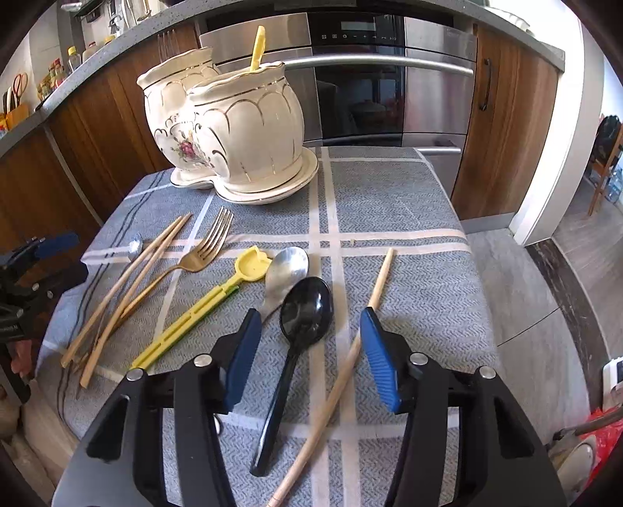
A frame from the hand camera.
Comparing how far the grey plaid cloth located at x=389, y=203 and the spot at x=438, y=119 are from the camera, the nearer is the grey plaid cloth located at x=389, y=203.
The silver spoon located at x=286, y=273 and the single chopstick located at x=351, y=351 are 63 mm apart.
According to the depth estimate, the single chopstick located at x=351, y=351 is 122 mm from the camera.
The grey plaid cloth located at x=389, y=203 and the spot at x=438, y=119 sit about 443 mm from each other.
